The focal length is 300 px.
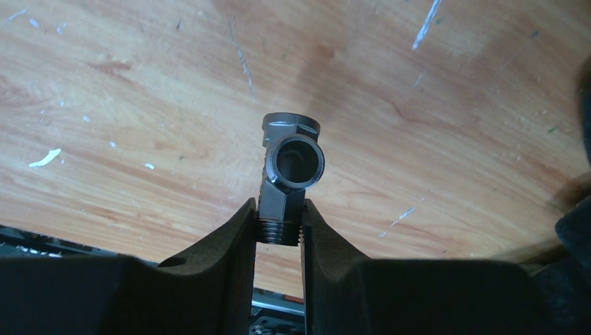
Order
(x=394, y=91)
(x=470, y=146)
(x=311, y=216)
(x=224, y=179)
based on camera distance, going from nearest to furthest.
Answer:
(x=311, y=216) → (x=394, y=91) → (x=470, y=146) → (x=224, y=179)

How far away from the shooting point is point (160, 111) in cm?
17.4

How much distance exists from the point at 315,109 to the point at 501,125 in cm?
10.9

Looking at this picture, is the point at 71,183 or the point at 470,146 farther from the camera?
the point at 71,183

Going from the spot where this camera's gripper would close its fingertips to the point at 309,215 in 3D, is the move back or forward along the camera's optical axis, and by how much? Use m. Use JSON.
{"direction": "back", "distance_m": 0.032}

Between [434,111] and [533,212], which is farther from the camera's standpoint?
[533,212]

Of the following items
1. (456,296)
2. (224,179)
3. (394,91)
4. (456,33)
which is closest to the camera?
(456,296)

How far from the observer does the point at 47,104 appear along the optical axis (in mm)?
174

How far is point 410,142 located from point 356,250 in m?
0.121

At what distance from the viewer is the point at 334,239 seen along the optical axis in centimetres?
9.3

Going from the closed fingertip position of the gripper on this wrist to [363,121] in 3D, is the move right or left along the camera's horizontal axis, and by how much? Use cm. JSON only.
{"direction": "right", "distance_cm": 4.7}

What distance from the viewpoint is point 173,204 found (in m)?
0.233

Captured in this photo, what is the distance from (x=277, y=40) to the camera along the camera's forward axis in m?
0.144

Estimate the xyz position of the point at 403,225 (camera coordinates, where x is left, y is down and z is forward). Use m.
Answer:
(-0.089, 0.048, 0.242)

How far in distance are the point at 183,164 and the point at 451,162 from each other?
6.99 inches

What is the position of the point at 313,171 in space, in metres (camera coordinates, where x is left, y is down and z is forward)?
(-0.008, 0.002, 0.112)

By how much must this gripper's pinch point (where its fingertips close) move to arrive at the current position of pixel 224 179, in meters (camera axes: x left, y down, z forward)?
(0.042, -0.010, 0.063)

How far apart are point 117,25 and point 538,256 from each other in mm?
359

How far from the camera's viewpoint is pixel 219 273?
68 mm

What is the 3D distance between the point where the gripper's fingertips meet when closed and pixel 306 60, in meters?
0.073

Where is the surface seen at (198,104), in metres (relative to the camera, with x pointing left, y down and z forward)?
(0.053, -0.035, 0.170)

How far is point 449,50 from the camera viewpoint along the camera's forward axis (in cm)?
14.4

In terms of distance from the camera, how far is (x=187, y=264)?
0.230 feet

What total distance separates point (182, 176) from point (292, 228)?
119 mm

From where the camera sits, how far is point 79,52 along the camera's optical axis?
5.96 inches

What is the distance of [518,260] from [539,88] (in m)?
0.189
